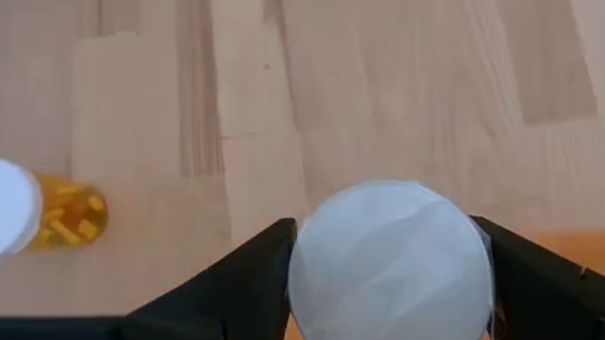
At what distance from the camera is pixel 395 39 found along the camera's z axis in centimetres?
25.5

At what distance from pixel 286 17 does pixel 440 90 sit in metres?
0.110

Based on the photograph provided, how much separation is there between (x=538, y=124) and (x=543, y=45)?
0.172 feet

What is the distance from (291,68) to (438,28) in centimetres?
9.8

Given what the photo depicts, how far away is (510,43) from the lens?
0.247 m

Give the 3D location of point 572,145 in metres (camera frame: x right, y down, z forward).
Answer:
(0.165, -0.015, 0.233)

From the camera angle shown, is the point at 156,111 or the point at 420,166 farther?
the point at 156,111

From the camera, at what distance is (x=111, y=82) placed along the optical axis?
26.9 cm

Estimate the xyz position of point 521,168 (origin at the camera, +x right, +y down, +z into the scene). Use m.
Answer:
(0.132, -0.001, 0.234)

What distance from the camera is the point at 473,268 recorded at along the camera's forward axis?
8.5cm

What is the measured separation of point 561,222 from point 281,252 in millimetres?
210

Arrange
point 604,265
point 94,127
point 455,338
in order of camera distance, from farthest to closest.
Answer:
point 94,127 → point 604,265 → point 455,338

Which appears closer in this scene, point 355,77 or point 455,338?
point 455,338

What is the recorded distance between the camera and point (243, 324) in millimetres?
68

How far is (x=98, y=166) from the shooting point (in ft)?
0.855

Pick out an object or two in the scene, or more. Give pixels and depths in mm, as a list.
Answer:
- amber wall [69, 212]: 237 mm

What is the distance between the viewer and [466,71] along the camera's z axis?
0.247 m

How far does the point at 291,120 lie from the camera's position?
9.97 inches
